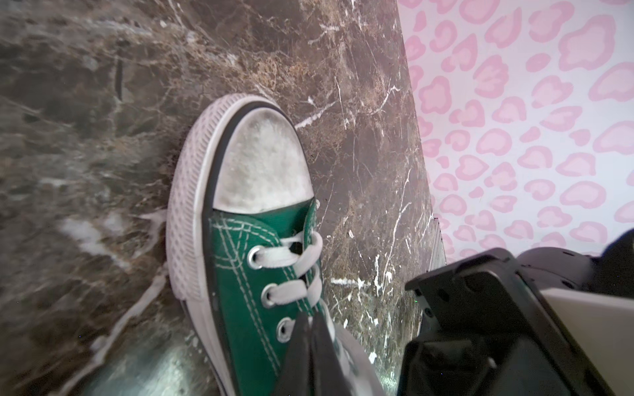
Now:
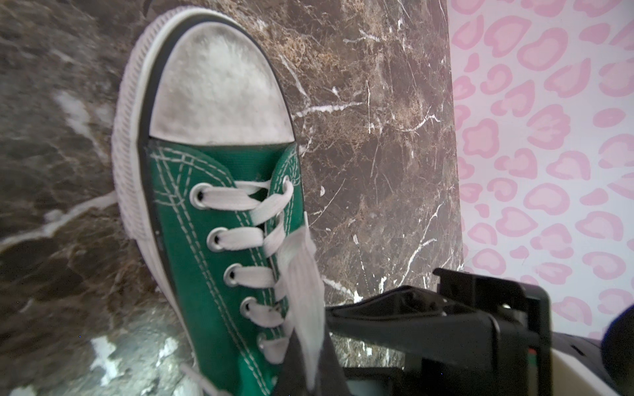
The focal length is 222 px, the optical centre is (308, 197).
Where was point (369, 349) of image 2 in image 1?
[375, 320]
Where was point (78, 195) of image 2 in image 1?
[114, 313]
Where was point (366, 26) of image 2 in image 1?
[325, 18]
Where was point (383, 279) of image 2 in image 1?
[377, 257]
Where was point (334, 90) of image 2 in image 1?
[309, 100]
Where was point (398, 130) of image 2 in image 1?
[368, 114]
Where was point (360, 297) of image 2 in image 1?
[362, 281]
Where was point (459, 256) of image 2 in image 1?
[429, 207]
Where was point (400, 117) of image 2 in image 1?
[368, 101]
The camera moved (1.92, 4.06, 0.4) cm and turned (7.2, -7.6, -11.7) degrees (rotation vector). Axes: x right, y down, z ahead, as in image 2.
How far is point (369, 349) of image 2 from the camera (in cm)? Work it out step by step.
Match in image 1: (375, 320)
Lens distortion: small, but non-square pixels can throw off triangulation
Depth ~ 24.5 cm
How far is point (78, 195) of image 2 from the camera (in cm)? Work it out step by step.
Match in image 1: (114, 313)
Lens distortion: small, but non-square pixels can throw off triangulation
Depth ~ 9.0 cm
